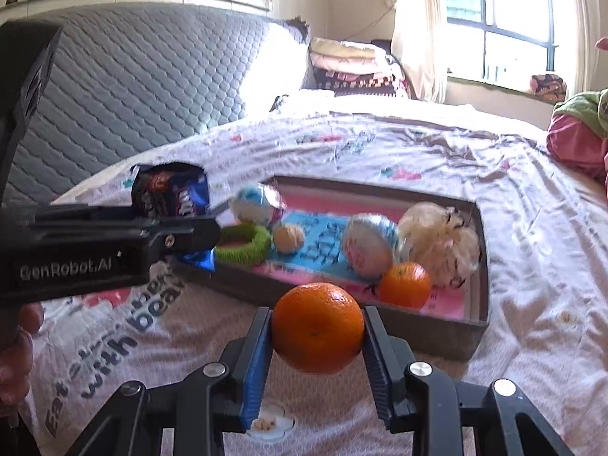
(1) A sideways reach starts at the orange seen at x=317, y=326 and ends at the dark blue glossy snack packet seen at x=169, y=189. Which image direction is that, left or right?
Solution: left
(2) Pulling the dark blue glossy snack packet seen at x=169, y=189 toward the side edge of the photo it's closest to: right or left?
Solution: left
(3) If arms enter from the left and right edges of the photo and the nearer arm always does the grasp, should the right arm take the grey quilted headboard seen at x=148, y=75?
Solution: no
